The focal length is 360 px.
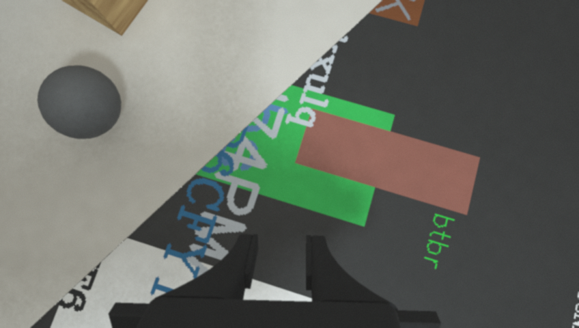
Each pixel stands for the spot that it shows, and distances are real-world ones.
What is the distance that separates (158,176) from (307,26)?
0.421 feet

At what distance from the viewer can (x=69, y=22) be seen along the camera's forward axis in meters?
0.231

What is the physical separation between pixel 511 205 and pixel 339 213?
9.8cm

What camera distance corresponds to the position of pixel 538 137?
0.214 meters

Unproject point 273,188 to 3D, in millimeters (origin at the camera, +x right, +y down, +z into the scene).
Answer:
(-9, 14, 211)

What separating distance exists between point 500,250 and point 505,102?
8.7cm

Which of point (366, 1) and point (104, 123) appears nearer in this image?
point (104, 123)

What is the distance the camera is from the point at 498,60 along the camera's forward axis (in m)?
0.223

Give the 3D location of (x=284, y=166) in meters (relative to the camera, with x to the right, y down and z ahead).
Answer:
(-0.003, 0.001, 0.214)

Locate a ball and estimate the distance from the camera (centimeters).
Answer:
[79,102], 18.3 centimeters

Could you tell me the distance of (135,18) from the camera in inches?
9.07

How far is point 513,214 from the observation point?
0.678 feet

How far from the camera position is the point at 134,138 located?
0.712 feet

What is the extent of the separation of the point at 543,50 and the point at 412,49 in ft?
0.263

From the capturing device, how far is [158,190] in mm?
211

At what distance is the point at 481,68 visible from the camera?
8.74 inches
